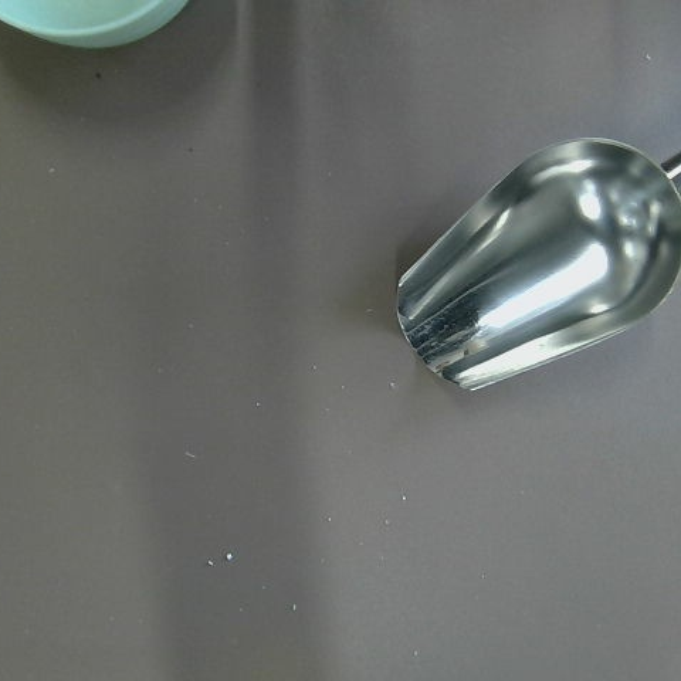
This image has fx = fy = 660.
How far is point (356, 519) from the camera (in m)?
0.36
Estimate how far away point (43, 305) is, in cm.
36.2
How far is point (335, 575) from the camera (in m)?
0.36
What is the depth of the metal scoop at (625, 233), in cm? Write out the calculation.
Actual size: about 8.8 cm
Endpoints: (583, 140), (658, 304)
Size in the image = sqrt((658 - 583)^2 + (304 - 140)^2) = 180 px
Depth = focal length * actual size / size in the image = 660 * 8.8 / 180 = 32.3 cm
